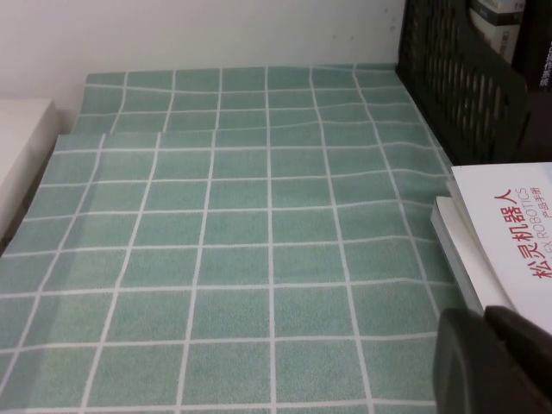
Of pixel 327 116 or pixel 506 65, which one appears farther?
pixel 327 116

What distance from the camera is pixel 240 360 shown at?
288 millimetres

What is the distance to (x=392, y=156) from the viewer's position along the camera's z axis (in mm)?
440

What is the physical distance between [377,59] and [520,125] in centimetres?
28.9

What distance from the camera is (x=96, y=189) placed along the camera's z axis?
16.26 inches

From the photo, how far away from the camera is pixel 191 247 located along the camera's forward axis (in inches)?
14.15

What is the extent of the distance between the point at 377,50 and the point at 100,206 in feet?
1.16

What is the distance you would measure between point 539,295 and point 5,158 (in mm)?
419

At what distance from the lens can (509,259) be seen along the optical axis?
28.8 cm

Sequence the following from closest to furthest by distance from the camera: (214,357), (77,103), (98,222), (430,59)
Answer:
(214,357) → (98,222) → (430,59) → (77,103)

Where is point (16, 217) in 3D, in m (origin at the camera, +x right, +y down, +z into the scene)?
(-0.213, 0.005, 0.432)

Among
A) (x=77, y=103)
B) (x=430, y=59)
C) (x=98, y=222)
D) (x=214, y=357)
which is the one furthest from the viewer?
(x=77, y=103)

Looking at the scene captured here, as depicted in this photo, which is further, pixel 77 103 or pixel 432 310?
pixel 77 103

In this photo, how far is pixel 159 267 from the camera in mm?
345

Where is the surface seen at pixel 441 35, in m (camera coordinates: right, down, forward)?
(0.141, -0.152, 0.456)

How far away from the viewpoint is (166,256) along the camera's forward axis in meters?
0.35

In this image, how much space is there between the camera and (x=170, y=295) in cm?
32.6

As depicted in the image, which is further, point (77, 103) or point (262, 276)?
point (77, 103)

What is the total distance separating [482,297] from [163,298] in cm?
18.4

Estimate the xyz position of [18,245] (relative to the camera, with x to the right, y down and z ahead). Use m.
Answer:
(-0.179, 0.023, 0.366)

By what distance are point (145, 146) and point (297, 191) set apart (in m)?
0.15

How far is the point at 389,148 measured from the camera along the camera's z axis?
17.69 inches

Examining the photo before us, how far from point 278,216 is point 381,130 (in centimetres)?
15.0
